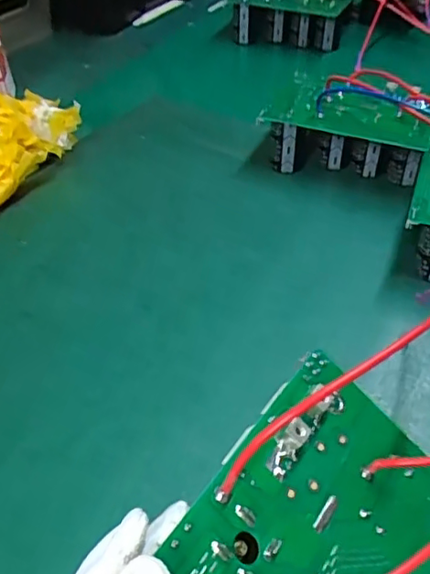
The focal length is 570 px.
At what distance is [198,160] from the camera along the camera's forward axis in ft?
1.901

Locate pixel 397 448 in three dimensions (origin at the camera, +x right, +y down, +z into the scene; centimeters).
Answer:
(9.1, 8.0, 28.1)

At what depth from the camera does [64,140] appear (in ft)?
1.834

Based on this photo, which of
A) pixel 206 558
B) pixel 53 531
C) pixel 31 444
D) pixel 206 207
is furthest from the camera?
pixel 206 207

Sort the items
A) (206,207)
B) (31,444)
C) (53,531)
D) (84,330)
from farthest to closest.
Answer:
1. (206,207)
2. (84,330)
3. (31,444)
4. (53,531)

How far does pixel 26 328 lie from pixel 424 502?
0.953 ft

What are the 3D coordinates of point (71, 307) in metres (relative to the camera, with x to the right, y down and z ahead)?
(-0.109, 0.015, 0.434)

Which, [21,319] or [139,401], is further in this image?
[21,319]

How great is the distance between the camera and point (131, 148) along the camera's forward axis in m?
0.599

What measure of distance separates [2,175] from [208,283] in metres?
0.220

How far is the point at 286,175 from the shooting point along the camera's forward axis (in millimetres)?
558

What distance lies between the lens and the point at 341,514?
24.8 centimetres

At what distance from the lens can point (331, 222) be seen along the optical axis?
1.658 ft

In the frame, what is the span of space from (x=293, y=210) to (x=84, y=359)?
0.764ft

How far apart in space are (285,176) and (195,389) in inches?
10.28

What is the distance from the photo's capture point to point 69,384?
380 mm

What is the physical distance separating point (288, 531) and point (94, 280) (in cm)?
27.7

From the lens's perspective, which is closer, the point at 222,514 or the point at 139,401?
the point at 222,514

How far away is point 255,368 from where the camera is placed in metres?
0.397

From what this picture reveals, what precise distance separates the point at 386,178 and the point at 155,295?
0.261 meters

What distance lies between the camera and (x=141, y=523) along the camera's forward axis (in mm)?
207

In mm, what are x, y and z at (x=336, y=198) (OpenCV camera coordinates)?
(113, -82, 533)

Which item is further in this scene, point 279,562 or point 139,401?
point 139,401
